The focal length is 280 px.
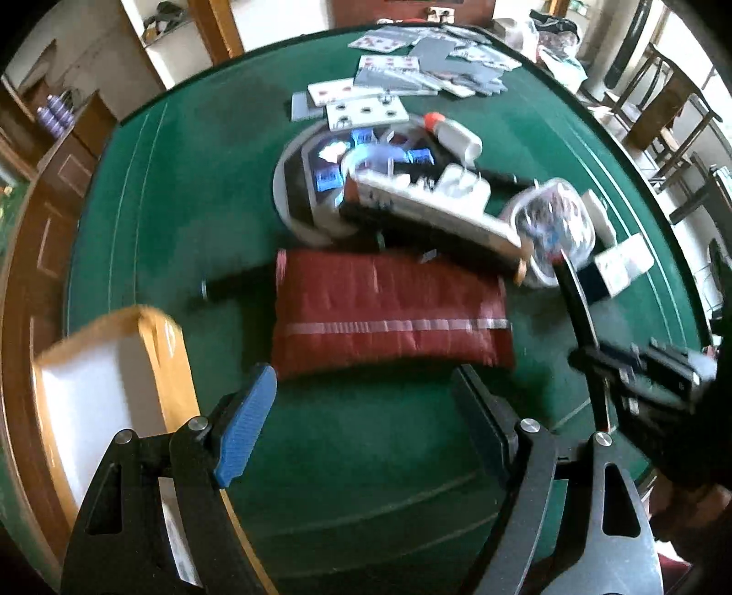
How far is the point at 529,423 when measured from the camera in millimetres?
71

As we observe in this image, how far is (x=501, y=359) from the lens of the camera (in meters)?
0.172

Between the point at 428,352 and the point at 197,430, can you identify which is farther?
the point at 428,352

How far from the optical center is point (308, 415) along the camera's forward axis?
0.602 feet

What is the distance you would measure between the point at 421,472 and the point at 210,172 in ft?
1.131

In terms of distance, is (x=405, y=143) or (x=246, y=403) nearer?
(x=246, y=403)

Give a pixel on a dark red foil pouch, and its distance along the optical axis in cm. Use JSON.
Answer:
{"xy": [389, 316], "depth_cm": 17.5}

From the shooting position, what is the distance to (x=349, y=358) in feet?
0.561

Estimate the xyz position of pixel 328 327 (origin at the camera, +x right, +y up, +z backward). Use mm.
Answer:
(-21, -16, -173)

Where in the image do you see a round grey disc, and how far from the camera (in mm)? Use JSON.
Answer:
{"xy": [298, 202], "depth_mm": 234}

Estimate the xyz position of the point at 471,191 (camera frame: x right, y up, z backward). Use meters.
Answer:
(0.085, 0.086, -0.199)

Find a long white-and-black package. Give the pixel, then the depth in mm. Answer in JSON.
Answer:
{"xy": [435, 220], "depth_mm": 178}

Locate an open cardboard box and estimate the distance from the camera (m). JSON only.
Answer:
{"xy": [158, 362], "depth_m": 0.153}

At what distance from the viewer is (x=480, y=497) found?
158mm

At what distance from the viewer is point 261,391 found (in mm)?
94

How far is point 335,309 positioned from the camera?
0.178m

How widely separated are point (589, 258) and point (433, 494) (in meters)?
0.252

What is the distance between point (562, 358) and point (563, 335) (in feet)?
0.065

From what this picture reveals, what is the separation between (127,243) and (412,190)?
0.309 meters

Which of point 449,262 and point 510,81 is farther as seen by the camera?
point 510,81

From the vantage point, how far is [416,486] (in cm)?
16.5
